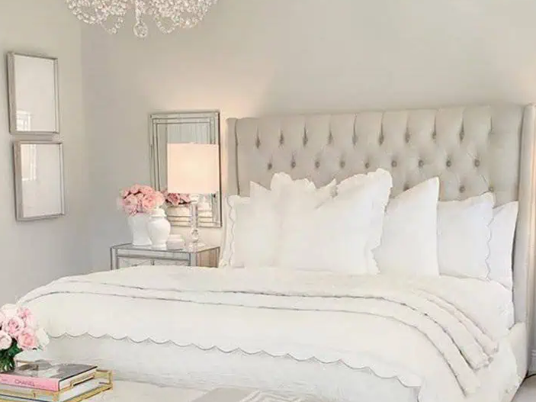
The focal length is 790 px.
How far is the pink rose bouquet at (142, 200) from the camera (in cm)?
550.8
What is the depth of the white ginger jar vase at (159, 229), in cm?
557.0
